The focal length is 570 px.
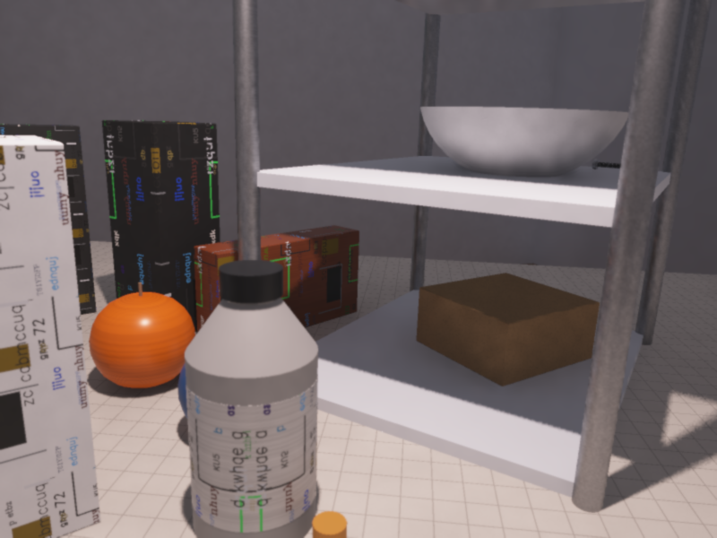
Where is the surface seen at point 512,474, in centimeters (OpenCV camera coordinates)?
(9.3, 12.4, 34.2)

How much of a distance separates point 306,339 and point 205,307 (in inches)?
10.20

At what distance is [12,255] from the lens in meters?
0.242

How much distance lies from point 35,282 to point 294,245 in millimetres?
302

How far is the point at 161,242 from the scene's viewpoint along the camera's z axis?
1.640ft

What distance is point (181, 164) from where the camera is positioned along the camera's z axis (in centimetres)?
50.4

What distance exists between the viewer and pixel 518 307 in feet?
1.512

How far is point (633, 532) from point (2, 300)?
12.89 inches

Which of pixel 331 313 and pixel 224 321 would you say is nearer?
pixel 224 321

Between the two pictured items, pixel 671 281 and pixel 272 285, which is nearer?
pixel 272 285

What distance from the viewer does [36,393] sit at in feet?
0.855

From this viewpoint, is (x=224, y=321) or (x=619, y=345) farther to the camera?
(x=619, y=345)

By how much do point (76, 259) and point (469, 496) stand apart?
0.450 m

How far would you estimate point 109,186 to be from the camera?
521 millimetres

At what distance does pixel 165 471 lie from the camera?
0.337 meters

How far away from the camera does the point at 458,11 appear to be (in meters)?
0.579

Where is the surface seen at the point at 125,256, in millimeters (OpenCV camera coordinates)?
(-218, -11, 530)
